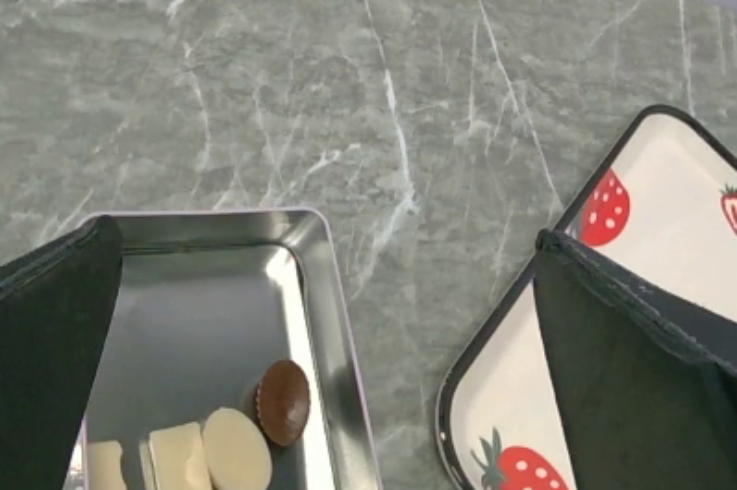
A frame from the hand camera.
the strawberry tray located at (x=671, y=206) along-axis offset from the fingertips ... 224 millimeters
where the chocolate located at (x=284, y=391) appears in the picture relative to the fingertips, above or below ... Below
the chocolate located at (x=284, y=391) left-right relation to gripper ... Left
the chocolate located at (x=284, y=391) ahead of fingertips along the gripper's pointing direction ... 45 millimeters
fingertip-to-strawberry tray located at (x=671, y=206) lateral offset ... Right: 231 millimeters
